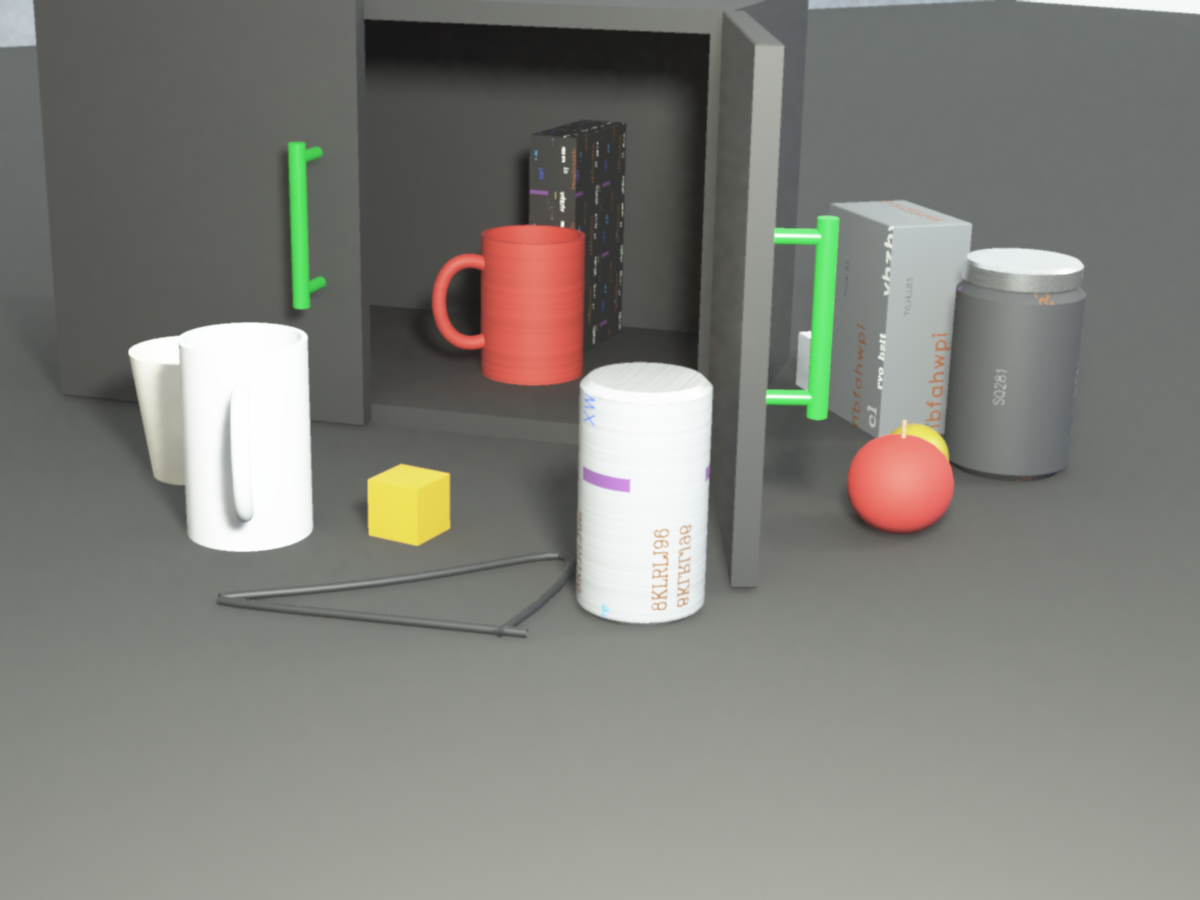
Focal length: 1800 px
Is the box at column 588, row 206 set back farther from the camera than the can at column 643, row 493? Answer yes or no.
Answer: yes
How much distance separates the camera from the mug at column 246, row 435? Reply in plain English.
Answer: Seen from the camera, the mug at column 246, row 435 lies at a depth of 94.3 cm.
the depth at the cube at column 409, row 504? Reply in plain English.
Answer: In this image, the depth of the cube at column 409, row 504 is roughly 100.5 cm.
What's the depth of the surface at column 948, row 207 in this frame? Reply in plain English.
Answer: From where the picture was taken, the surface at column 948, row 207 is about 211.4 cm away.
How far into the scene is the surface at column 928, row 334, counting from the camera? Reply in plain English.
Answer: The surface at column 928, row 334 appears at a camera distance of 120.8 cm.
What's the distance from my viewpoint to the surface at column 1081, row 178? Reply in plain English.
Answer: Looking through the camera, the surface at column 1081, row 178 is about 234.8 cm away.
between the surface at column 388, row 593 and the surface at column 316, row 426 which is further from camera
Reply in plain English.
Answer: Of the surface at column 388, row 593 and the surface at column 316, row 426, the more remote from the camera is the surface at column 316, row 426.
